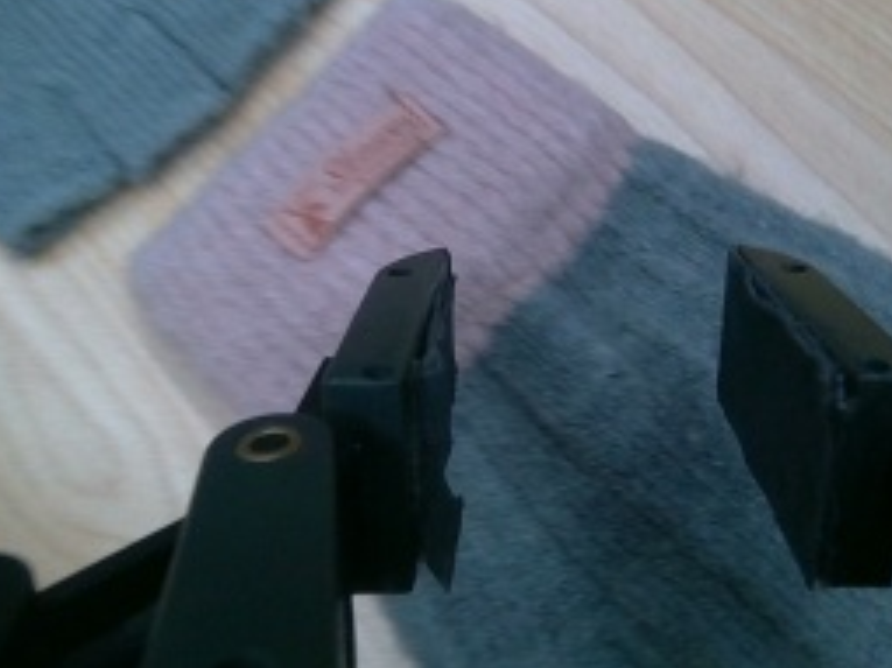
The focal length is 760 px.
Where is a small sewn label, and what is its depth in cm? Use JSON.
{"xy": [369, 159], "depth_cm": 14.4}
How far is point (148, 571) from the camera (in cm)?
6.2
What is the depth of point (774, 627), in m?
0.107
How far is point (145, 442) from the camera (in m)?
0.130
